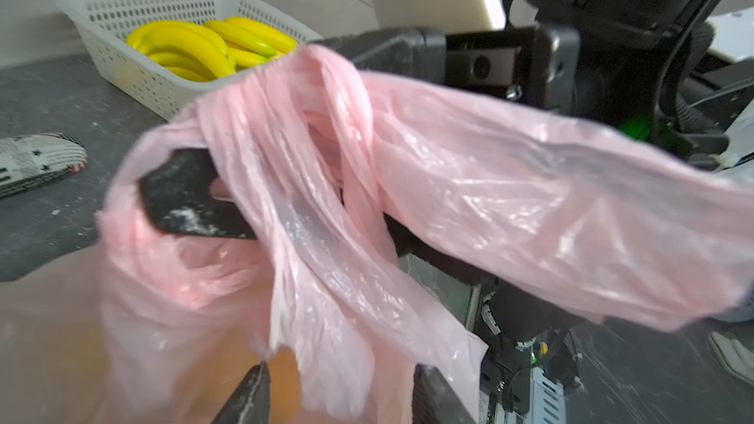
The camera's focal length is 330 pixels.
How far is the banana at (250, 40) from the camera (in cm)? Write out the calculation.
Physical span ≈ 12.3 cm
Edges: (206, 24), (275, 50)
Span in pixels = √((275 - 206)² + (50 - 24)²) = 74 px
Depth = focal length × physical span / span in pixels = 330 × 12.3 / 74 = 54.9 cm
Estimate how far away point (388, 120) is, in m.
0.08
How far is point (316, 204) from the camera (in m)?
0.08
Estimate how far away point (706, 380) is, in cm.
48.3
